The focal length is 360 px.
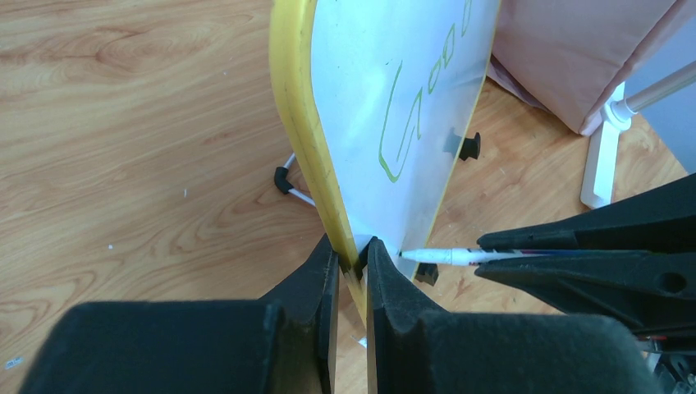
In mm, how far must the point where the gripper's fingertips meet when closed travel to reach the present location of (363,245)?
18

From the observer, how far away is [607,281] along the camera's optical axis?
15.1cm

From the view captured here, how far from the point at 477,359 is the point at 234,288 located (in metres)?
0.267

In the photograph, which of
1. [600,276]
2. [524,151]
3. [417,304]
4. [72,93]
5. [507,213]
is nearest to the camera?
[417,304]

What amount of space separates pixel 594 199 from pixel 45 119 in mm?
567

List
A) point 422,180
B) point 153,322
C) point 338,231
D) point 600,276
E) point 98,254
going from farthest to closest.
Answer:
point 98,254 > point 422,180 > point 600,276 > point 338,231 > point 153,322

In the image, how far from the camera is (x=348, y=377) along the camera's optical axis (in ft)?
0.922

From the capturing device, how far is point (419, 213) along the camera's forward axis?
235 mm

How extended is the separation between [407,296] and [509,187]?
378 mm

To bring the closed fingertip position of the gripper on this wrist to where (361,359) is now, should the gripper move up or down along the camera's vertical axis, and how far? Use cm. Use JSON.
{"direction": "down", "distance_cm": 11.1}

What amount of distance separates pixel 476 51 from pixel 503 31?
171mm

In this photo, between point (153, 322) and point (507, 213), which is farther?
point (507, 213)

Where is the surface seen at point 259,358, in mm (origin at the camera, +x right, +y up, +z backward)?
(-9, -16, -35)

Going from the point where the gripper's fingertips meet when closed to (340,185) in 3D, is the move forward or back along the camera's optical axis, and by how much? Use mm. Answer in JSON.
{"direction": "back", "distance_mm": 48}

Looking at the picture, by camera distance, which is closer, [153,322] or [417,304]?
[153,322]

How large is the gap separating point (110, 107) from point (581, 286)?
1.135 ft

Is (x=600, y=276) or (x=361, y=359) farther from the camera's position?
(x=361, y=359)

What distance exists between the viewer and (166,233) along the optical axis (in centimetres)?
26.7

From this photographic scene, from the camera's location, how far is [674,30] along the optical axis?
1.033ft

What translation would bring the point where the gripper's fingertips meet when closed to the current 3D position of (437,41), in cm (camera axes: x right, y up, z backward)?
(3.8, 9.0, -0.9)

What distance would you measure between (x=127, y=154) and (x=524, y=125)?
451 mm

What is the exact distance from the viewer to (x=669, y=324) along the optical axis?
6.16 inches

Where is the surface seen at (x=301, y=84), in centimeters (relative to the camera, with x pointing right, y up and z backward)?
(-1.1, 2.3, -7.1)

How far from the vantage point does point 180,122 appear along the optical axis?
0.979 feet

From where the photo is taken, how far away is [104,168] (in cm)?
26.6

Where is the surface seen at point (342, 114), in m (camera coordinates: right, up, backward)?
(-0.003, 0.023, -0.093)

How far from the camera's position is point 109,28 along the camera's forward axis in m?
0.304
